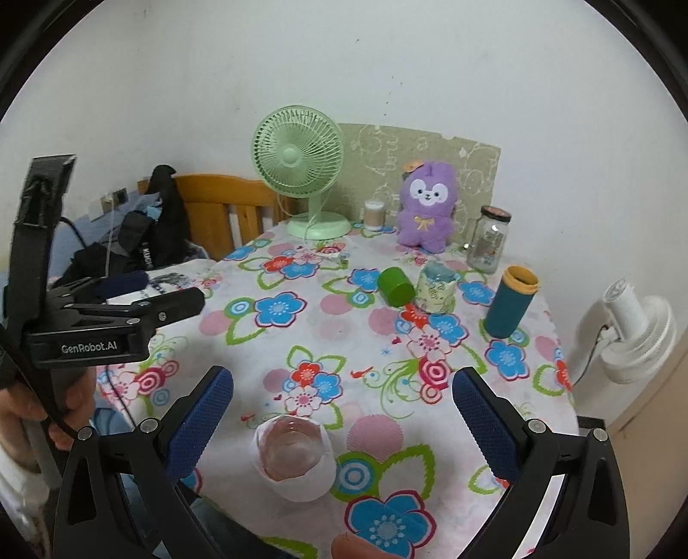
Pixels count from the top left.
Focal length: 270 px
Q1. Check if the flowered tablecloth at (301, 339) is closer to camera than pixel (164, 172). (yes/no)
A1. yes

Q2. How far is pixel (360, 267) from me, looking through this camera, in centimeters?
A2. roughly 53.4 centimeters

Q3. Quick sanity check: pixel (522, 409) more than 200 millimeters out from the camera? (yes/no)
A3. yes

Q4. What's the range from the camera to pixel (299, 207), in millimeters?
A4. roughly 791 millimeters

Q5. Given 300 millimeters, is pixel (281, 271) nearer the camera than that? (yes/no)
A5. no

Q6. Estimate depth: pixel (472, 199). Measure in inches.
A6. roughly 23.3 inches

